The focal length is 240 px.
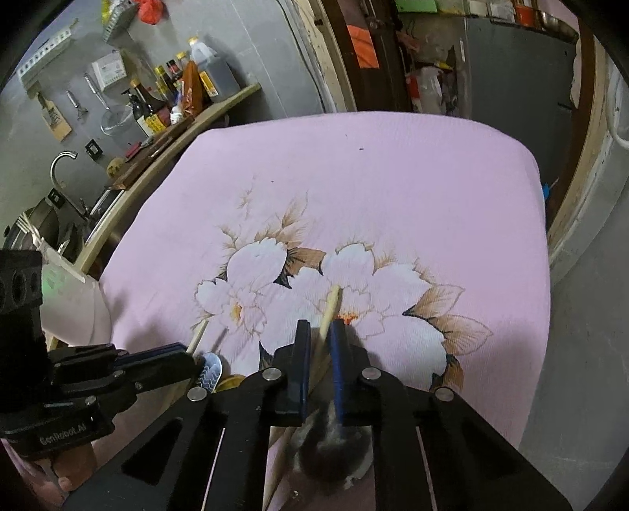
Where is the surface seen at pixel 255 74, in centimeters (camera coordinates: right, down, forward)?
(-17.7, -56.1, 52.8)

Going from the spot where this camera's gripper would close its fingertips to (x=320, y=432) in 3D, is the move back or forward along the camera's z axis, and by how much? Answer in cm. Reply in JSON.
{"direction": "back", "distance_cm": 3.4}

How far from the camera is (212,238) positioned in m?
0.202

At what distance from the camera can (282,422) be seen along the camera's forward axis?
2.57 inches

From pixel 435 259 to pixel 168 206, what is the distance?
30.6 cm

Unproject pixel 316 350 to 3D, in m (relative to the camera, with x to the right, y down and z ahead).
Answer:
(0.000, 0.044, 0.119)

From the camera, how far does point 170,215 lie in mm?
255

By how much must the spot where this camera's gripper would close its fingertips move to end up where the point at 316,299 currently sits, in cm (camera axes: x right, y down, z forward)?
(-0.1, -1.7, 0.8)

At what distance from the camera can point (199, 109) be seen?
568mm

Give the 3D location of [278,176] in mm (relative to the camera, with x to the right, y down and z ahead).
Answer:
(-35, -84, 215)

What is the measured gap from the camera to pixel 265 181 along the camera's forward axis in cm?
21.8

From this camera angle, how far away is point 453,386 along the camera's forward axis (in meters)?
0.087

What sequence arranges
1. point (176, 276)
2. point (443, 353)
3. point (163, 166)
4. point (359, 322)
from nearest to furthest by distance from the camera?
1. point (443, 353)
2. point (359, 322)
3. point (176, 276)
4. point (163, 166)

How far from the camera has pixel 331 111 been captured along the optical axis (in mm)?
576

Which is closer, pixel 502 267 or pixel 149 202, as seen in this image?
pixel 502 267

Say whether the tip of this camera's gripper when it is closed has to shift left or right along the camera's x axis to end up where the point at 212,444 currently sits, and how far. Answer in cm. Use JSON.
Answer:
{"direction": "left", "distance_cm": 3.3}

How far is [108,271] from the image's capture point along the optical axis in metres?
0.260

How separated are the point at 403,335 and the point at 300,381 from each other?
2.30 inches

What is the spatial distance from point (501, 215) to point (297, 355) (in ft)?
0.473

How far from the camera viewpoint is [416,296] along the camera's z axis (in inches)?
4.62

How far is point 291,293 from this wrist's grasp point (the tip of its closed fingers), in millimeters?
30

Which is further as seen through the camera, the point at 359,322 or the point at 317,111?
the point at 317,111

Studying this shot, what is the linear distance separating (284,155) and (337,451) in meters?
0.248

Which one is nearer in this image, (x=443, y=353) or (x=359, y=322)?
(x=443, y=353)

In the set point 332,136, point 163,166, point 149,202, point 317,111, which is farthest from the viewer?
point 317,111

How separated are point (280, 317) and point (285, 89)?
0.680m

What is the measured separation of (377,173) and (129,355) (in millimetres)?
214
